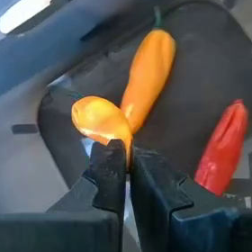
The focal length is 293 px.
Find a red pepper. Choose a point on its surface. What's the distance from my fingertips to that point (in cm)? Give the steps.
Where the fingertips would meet: pixel (128, 155), depth ≈ 11.0 cm
Red pepper: pixel (221, 146), depth ≈ 13.0 cm
Ahead = object depth - fingertip depth = 13.0 - 11.0 = 2.0 cm
Right of the fingertips ≈ 4.4 cm
Down from the fingertips ≈ 0.0 cm
Straight-line distance = sqrt(ahead^2 + right^2 + down^2) = sqrt(2.0^2 + 4.4^2 + 0.0^2) = 4.8 cm
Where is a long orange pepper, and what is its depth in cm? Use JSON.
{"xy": [146, 79], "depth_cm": 14.5}
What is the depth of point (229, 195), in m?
0.14
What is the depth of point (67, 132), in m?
0.16
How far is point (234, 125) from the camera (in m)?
0.13
